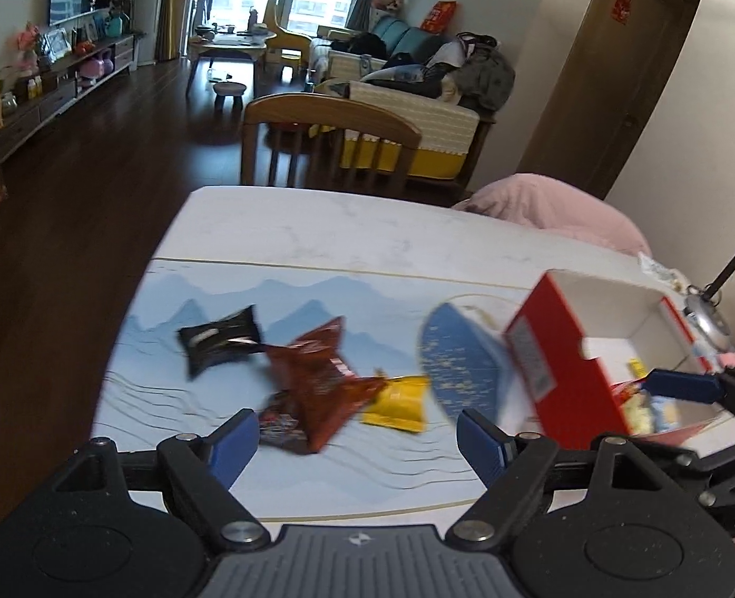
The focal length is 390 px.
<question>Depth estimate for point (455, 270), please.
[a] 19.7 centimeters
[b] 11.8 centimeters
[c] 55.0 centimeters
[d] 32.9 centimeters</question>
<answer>[c]</answer>
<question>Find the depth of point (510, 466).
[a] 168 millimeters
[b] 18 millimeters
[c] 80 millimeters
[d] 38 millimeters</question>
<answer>[c]</answer>
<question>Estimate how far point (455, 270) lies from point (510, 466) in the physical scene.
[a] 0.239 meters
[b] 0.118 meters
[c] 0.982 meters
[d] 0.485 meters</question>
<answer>[d]</answer>
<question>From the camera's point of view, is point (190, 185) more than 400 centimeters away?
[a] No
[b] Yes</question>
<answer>[a]</answer>
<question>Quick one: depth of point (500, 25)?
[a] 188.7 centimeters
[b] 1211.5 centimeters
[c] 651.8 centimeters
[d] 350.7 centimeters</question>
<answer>[a]</answer>
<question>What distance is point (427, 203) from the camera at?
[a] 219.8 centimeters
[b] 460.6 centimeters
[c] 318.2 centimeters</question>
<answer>[a]</answer>
